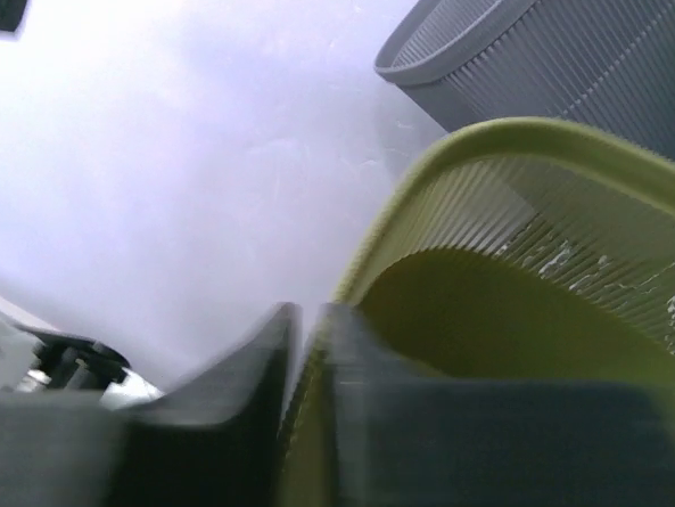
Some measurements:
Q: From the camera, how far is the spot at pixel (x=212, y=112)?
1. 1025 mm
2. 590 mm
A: 2.
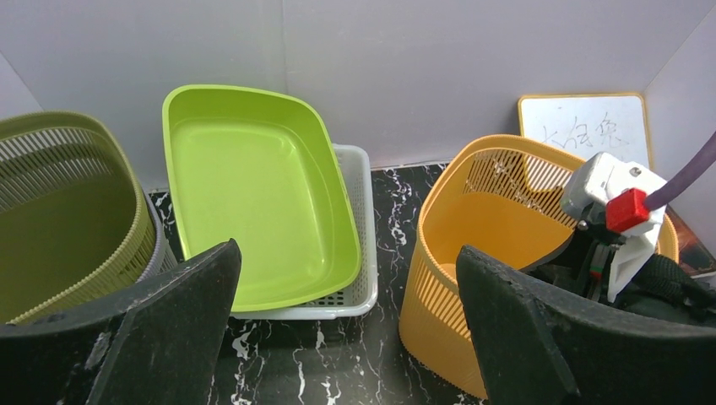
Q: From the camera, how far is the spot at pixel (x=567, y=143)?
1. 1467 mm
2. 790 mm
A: 2.
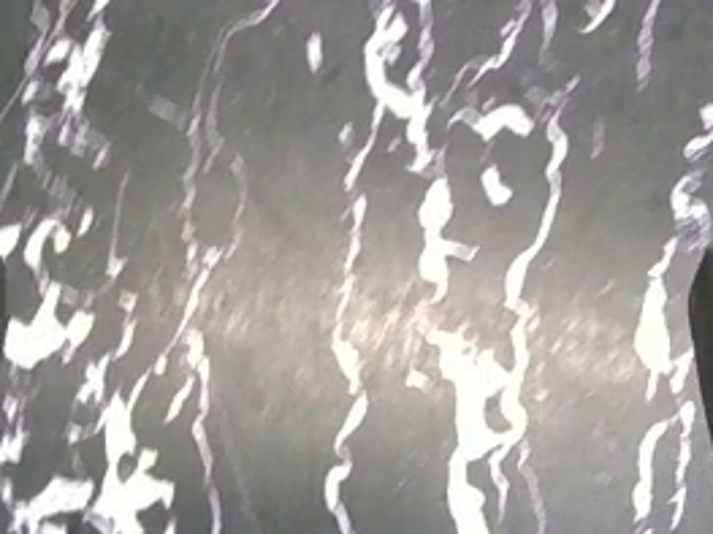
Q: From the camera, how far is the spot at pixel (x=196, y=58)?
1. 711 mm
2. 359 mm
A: 2.
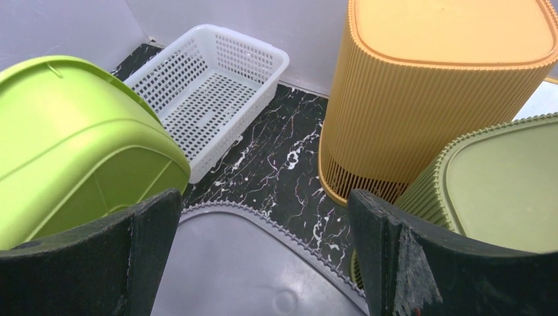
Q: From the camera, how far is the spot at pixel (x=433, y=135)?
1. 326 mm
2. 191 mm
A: 1.
